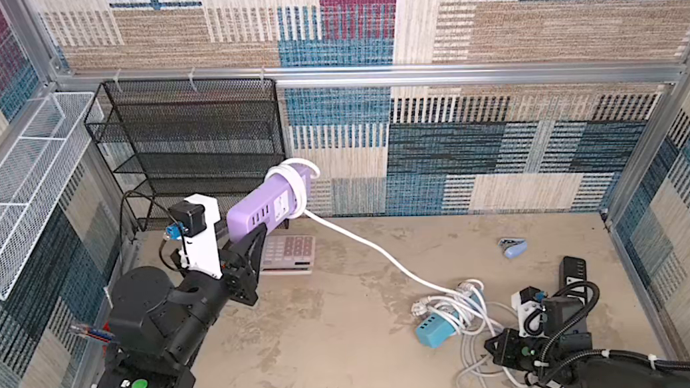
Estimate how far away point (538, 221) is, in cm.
122.9
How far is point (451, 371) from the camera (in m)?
0.973
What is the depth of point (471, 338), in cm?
101.4
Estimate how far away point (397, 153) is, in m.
1.135
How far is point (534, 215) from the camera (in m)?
1.253
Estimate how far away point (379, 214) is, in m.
1.269
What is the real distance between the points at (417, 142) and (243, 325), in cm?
54.6
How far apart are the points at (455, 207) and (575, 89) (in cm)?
37.2
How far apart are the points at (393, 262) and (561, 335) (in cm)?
28.7
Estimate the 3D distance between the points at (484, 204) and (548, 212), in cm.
16.6
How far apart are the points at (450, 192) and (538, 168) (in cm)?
20.7
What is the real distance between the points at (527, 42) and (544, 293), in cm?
46.6
